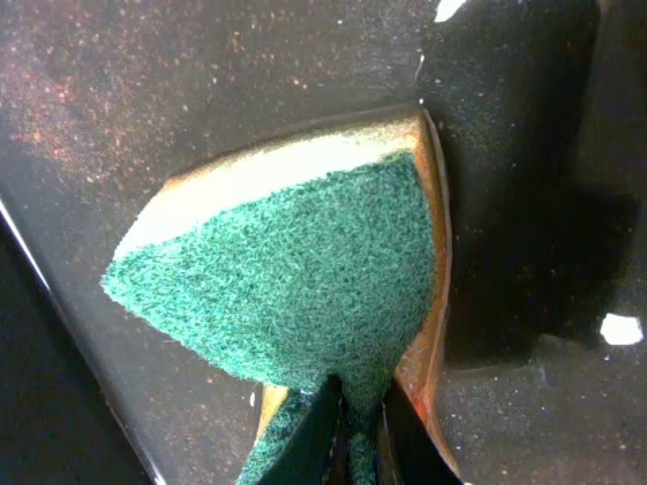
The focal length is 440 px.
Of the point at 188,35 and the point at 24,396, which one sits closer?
the point at 188,35

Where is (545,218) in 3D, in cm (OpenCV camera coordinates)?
(4.2, -0.4, 7.9)

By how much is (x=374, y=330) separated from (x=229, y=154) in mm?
47

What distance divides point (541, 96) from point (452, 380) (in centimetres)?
6.3

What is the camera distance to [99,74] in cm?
9.9

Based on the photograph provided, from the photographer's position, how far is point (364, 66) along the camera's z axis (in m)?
0.08

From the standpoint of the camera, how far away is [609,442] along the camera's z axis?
91 mm

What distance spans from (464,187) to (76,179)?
9.3 cm

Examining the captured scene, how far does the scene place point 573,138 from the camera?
0.07 metres

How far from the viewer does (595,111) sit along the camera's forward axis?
70mm

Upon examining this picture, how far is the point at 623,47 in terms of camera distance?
6.6 centimetres

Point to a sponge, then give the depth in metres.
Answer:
(297,275), 0.080 metres

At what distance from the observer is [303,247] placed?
78 millimetres

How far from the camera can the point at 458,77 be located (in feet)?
0.24

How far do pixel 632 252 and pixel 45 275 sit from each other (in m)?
0.15

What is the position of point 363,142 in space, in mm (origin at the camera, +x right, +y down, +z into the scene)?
(7, -18, 77)

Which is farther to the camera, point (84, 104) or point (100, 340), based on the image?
point (100, 340)

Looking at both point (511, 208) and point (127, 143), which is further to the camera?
point (127, 143)
